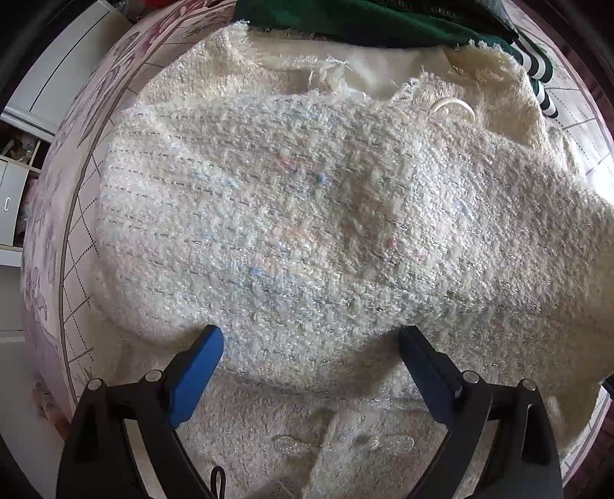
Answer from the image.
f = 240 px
Input: how far is the surface at (421,243) from the large cream fuzzy tweed jacket near (307,214) in real life
[centimetres] Number only.
Output: 5.0
Input: the depth at the surface at (141,276), in centimetres? Number only.
Output: 11.3
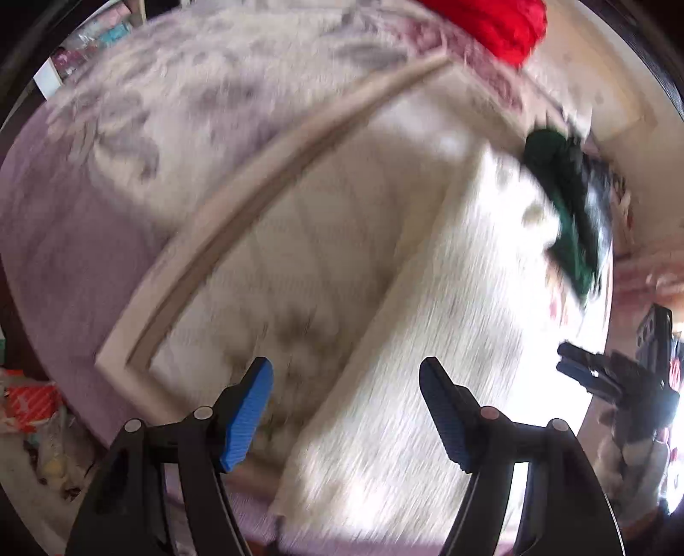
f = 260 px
Input: how far is the surface at (565,290) from the surface at (446,87) in real life
[centimetres] Number only.
Output: 43.7
Input: the depth at the surface at (565,290), in centimetres? Number only.
Output: 36.1
